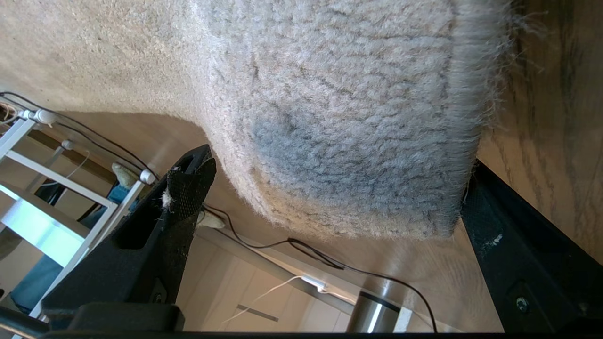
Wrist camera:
Are the camera and the point at (40, 244) separated by more than 82 inches?
No
Let me know the depth of the point at (553, 149).
6.7 inches
Need depth of the point at (261, 297) from the camera.
128.0 inches
From the camera's point of view, is the point at (147, 31) or the point at (36, 142) farther away?
The point at (36, 142)
distance camera the point at (184, 61)
10.2 inches
The point at (402, 248) is how far from the camera?
19.3 inches
